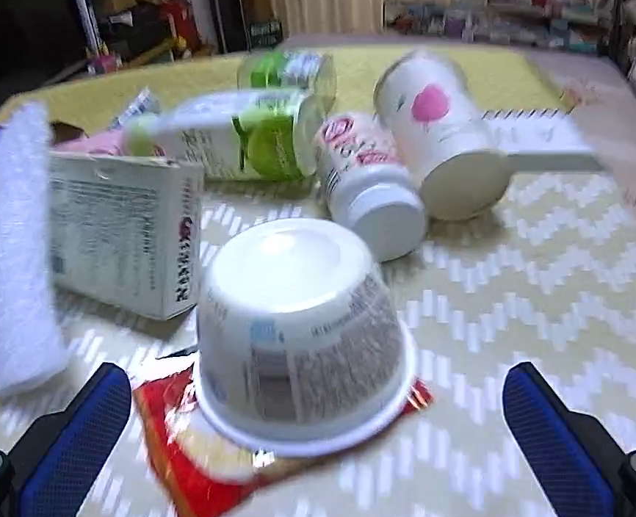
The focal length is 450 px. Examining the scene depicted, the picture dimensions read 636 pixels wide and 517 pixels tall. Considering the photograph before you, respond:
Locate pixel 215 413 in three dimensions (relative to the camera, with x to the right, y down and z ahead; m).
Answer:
(-0.037, 0.057, 0.156)

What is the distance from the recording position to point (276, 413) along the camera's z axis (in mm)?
141

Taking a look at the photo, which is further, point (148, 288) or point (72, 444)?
point (148, 288)

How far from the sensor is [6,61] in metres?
1.392

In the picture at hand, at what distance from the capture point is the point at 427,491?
0.437 feet

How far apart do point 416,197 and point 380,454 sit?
115 millimetres

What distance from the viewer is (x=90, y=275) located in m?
0.199

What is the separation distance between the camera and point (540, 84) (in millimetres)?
334

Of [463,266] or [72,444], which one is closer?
[72,444]

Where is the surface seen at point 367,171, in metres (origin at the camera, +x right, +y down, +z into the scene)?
(0.023, -0.040, 0.203)

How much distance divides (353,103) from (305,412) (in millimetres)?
266

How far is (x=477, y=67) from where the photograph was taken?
1.182 feet

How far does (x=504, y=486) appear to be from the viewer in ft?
0.425

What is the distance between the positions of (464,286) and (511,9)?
249.3 centimetres

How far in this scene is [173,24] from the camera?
2.041 meters

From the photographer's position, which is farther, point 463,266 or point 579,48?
point 579,48

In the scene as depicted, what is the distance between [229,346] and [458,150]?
138 mm

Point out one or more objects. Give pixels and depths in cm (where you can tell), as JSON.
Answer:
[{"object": "white-and-green bottle", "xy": [238, 139]}, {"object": "upturned white paper bowl", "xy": [300, 329], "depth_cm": 13.0}, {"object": "flat red foil wrapper", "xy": [210, 460], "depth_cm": 14.6}, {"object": "pink heart", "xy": [431, 103], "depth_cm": 22.5}]
